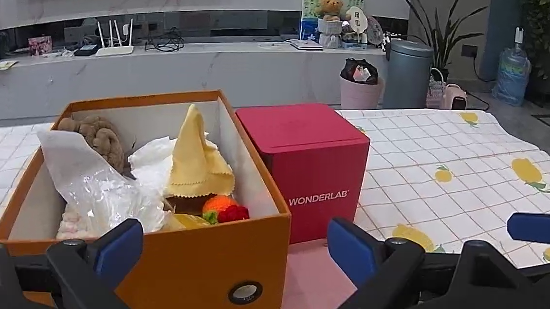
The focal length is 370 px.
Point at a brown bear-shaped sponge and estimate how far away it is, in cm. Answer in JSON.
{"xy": [96, 129], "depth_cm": 42.9}
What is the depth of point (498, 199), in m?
0.434
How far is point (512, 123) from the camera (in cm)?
181.5
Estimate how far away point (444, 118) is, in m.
0.703
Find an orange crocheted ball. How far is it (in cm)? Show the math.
Position in the image: (218, 202)
Edge pixels: (202, 209), (232, 198)
Span in the image = √((232 - 202)² + (209 - 198)²) = 32 px
Real span ≈ 3.3 cm
Distance = focal length · real span / span in the image = 370 · 3.3 / 32 = 38.2 cm
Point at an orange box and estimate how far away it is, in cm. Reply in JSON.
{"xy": [185, 276], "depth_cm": 24.1}
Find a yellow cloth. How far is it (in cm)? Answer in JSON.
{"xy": [199, 169], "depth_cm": 37.5}
